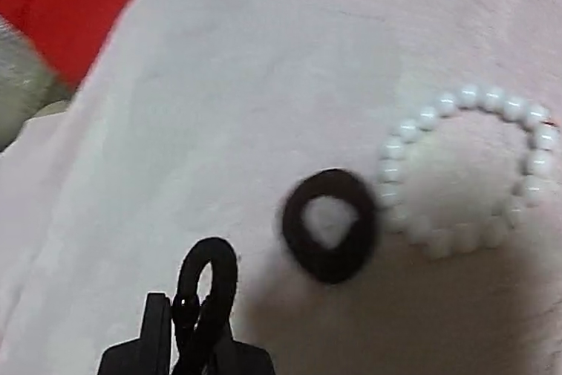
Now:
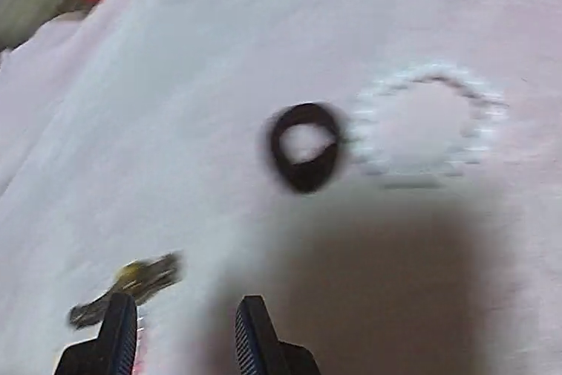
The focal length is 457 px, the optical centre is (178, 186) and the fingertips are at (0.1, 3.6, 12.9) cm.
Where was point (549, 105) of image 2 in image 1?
out of view
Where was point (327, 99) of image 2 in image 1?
[343, 162]
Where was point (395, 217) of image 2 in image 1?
[454, 298]
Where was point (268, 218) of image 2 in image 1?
[302, 320]
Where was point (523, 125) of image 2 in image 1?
out of view
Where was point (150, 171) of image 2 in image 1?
[161, 272]
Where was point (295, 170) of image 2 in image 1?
[325, 257]
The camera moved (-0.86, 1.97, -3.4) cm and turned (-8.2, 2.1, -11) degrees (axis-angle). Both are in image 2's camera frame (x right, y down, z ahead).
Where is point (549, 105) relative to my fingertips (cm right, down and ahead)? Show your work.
In image 1: out of view, so can't triangulate
Depth ~ 13.0 cm
Right of the camera ~ 14.2 cm
Down from the camera ~ -3.1 cm
From the fingertips = (right, down, depth) - fingertips = (14.2, -3.1, 13.0) - (0.1, 3.6, 12.9) = (14.1, -6.7, 0.1) cm
Is that point where the fingertips would close? no
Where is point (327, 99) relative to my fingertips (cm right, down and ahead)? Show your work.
In image 1: (343, 162)
Lens distortion: too large to triangulate
Depth ~ 21.9 cm
Right of the camera ~ 7.5 cm
Down from the camera ~ -4.4 cm
From the fingertips = (right, down, depth) - fingertips = (7.5, -4.4, 21.9) - (0.1, 3.6, 12.9) = (7.4, -8.0, 9.0) cm
Is that point where the fingertips would close? no
